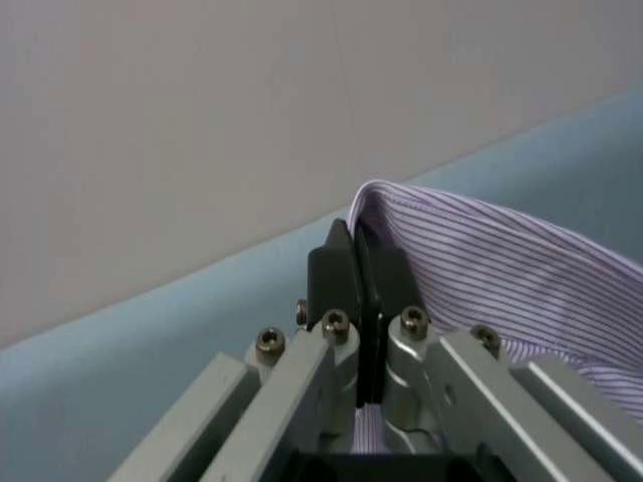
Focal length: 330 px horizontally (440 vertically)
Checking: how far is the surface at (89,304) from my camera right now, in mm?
about 512 mm
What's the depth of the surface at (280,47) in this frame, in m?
about 0.469 m
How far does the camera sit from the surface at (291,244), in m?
about 0.505 m
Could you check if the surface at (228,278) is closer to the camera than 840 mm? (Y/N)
Y
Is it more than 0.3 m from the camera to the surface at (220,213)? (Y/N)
Y
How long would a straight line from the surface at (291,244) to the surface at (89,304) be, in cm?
about 33.0 cm
